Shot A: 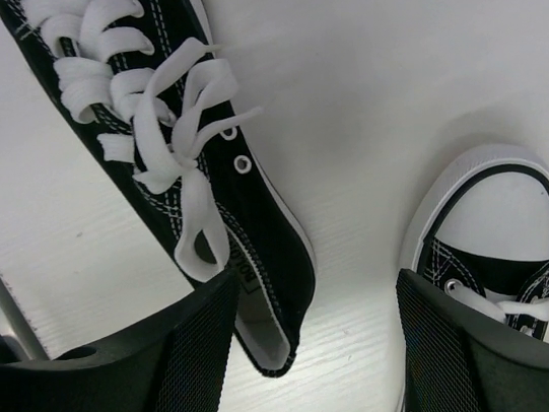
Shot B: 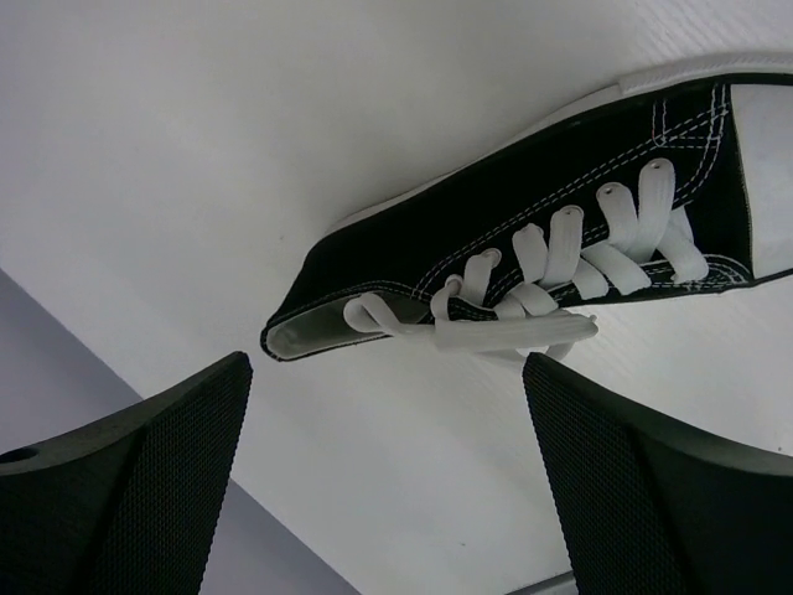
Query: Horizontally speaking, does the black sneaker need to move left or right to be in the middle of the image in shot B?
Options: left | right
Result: left
